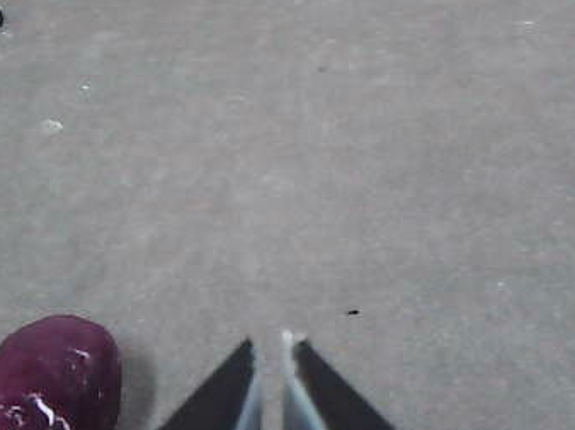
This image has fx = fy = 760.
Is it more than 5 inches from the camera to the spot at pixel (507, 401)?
Yes
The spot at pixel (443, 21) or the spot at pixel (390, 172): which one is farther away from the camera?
The spot at pixel (443, 21)
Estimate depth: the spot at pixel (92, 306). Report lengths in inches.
About 12.6 inches
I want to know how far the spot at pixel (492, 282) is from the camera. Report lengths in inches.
About 13.2 inches
